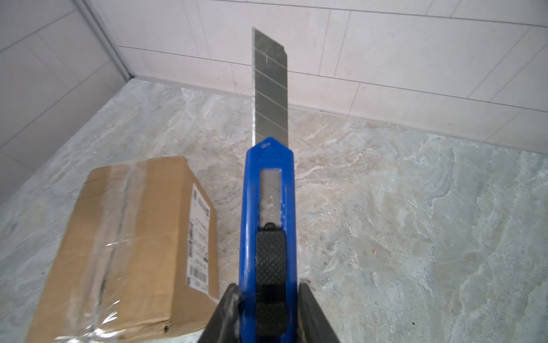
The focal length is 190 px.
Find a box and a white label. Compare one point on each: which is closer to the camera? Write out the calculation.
Box: at (132, 285), depth ~ 18.0 cm
White label: at (200, 210), depth ~ 29.3 cm
Compare the depths: 18.0 < 29.3
Closer: box
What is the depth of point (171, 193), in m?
0.227
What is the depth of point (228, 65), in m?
0.532
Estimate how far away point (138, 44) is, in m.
0.573
